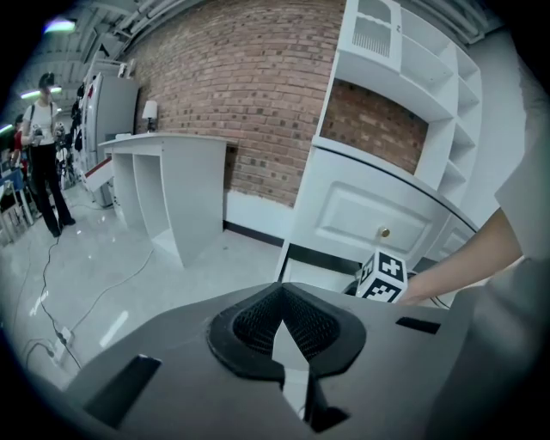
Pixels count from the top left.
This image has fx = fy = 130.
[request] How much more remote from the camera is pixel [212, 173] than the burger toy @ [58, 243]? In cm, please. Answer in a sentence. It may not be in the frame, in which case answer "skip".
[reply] skip
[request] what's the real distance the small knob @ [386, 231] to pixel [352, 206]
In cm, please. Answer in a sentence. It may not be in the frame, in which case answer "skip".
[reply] That's roughly 9.7 centimeters.
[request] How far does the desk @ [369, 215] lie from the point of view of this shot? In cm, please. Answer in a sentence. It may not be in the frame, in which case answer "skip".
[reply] It's roughly 24.0 centimeters from the lens.
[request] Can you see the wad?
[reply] no
